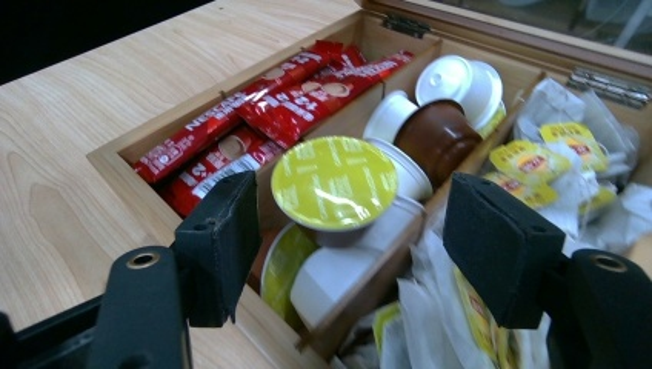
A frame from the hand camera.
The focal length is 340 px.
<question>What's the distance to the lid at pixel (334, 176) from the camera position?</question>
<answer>around 14 cm</answer>
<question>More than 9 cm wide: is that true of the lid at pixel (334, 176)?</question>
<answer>nope</answer>
